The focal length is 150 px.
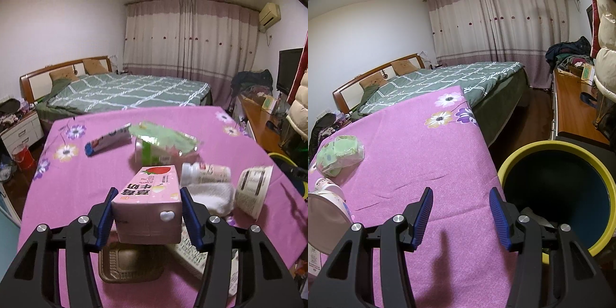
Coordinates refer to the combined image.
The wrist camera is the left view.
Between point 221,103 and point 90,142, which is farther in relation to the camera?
point 221,103

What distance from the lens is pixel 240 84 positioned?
75.16 inches

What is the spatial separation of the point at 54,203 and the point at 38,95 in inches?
87.69

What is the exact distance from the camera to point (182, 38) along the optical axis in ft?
7.681

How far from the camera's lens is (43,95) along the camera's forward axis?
1599 millimetres

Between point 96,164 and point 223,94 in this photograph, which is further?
point 223,94

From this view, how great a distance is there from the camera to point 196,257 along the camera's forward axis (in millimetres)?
128

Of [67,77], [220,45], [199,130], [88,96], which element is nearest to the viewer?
[199,130]

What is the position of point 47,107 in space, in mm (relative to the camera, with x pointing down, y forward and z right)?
(-573, 1340, -1261)

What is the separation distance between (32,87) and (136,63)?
245.3 centimetres

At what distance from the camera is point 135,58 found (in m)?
2.985

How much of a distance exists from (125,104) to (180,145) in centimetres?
94.9

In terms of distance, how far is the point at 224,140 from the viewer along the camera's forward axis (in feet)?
1.254

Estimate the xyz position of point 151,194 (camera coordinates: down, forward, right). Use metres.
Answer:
(0.031, 0.109, -0.002)

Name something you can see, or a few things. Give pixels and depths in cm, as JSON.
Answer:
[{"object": "pink milk carton", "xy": [148, 204], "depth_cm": 9.3}]

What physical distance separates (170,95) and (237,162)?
1.173 meters

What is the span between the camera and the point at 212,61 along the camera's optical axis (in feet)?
7.868

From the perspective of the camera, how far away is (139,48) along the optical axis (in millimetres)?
2804
